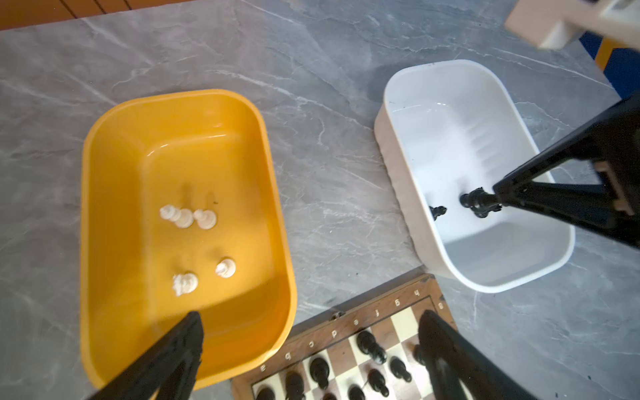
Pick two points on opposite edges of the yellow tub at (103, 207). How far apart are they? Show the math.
Physical size: about 16.9 cm
Opposite edges: (80, 240), (287, 239)
Size in the image = sqrt((287 - 80)^2 + (240 - 239)^2) = 207 px
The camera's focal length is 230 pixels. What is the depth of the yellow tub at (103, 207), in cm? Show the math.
Depth = focal length * physical size / size in the image = 230 * 16.9 / 207 = 18.8 cm
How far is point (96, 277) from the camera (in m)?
0.186
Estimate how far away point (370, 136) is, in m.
0.318
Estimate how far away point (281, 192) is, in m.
0.282
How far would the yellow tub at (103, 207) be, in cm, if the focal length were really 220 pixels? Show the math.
Depth = focal length * physical size / size in the image = 220 * 16.9 / 207 = 18.0 cm
